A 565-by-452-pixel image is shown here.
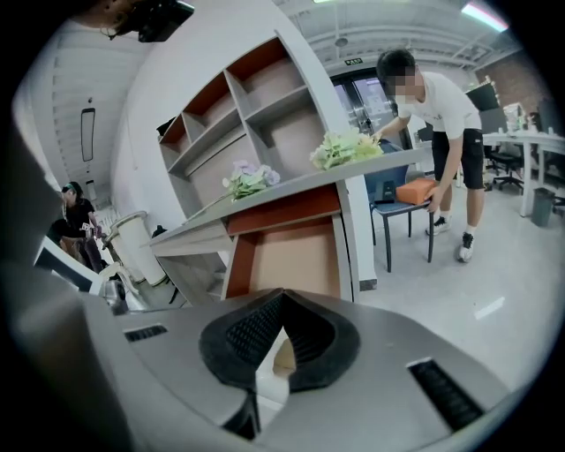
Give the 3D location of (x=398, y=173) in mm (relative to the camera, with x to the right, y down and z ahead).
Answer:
(850, -357, 770)

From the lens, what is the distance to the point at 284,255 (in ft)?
0.793

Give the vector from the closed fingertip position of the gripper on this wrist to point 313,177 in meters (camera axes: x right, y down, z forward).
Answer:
(0.034, -0.093, 0.008)

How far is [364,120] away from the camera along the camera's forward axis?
6.976 feet

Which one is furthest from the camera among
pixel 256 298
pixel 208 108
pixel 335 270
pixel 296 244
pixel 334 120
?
pixel 208 108

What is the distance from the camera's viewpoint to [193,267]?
682mm

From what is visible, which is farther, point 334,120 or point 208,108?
point 208,108

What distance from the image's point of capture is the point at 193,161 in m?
0.673

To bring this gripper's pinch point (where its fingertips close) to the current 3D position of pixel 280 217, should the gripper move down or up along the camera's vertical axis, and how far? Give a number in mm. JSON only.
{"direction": "up", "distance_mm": 59}

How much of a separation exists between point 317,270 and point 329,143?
0.260 meters

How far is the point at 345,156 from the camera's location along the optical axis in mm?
230

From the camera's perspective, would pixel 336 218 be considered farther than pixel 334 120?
No

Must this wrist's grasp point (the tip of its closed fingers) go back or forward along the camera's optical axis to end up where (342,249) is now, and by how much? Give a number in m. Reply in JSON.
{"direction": "forward", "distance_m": 0.046}

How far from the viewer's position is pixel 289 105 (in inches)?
15.27

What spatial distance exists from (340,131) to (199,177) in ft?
2.628

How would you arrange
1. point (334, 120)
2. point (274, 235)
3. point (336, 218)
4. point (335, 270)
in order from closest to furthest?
point (336, 218)
point (335, 270)
point (274, 235)
point (334, 120)

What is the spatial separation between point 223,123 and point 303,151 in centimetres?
35.6

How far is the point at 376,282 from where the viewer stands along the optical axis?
0.614 m

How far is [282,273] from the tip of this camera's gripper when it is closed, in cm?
12.7

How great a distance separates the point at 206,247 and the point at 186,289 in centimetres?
60.4

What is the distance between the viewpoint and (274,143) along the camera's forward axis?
520 millimetres

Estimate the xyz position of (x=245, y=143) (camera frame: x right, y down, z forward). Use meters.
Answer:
(-0.181, -0.368, 0.558)

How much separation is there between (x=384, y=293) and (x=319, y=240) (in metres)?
0.734

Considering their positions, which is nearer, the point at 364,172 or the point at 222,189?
the point at 364,172

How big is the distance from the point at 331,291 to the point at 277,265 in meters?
0.105

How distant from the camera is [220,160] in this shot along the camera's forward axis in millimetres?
632

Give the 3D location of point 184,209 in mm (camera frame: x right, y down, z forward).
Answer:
(-624, -73, 707)
